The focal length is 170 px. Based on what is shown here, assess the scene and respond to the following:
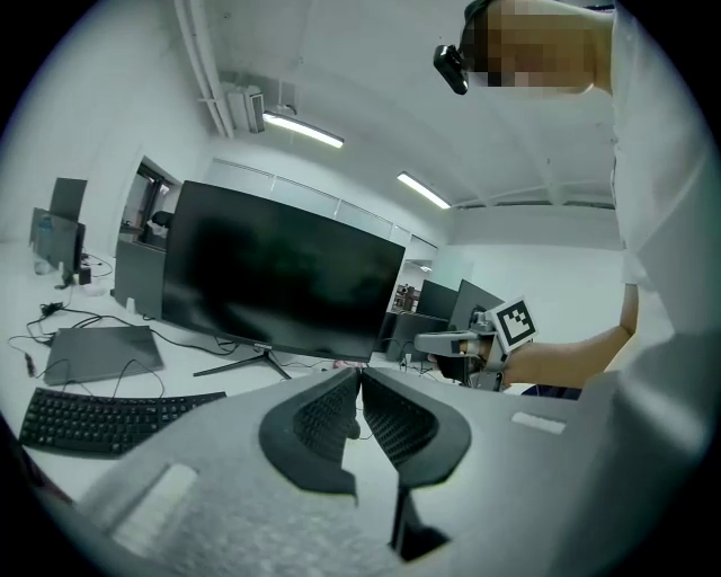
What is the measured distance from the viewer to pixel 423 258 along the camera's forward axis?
4040 millimetres

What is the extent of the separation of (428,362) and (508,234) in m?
3.644

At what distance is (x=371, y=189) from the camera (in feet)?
10.461

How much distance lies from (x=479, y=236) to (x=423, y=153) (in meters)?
2.190

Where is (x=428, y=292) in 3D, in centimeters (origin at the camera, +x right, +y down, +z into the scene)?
(49.0, 5.5, 114.2)

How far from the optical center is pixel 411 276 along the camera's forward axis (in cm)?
404.1

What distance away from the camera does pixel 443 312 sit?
112.5 cm

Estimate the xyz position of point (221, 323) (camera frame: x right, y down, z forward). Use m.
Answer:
(-0.350, 0.101, 0.359)

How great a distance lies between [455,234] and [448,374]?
14.842 feet

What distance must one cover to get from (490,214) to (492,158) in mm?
1510

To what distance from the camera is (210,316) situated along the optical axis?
0.347m

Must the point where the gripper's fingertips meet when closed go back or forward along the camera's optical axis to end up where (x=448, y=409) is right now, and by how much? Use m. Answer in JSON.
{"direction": "back", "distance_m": 0.060}

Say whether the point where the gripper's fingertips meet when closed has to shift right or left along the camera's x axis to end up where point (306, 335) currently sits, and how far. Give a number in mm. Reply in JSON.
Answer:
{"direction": "left", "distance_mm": 146}

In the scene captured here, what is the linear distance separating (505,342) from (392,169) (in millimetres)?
4072

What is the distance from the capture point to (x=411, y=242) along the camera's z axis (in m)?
3.847

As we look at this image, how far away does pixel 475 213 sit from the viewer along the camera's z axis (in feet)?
11.479

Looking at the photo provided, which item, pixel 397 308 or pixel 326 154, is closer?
pixel 326 154

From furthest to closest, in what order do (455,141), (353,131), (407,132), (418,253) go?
(418,253), (353,131), (407,132), (455,141)

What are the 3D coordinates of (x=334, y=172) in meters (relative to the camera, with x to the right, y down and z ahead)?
(-0.471, -2.123, 2.873)

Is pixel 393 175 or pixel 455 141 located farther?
pixel 393 175

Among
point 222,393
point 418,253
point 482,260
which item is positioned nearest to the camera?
point 222,393

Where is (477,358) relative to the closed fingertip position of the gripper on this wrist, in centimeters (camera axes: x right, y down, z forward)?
(18.8, 7.0, 12.5)

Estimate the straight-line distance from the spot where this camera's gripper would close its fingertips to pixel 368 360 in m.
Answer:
0.431

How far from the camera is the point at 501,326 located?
192 mm

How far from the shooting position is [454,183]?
120.44 inches

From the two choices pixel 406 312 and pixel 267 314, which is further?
pixel 406 312

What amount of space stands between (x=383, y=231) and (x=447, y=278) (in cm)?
193.7
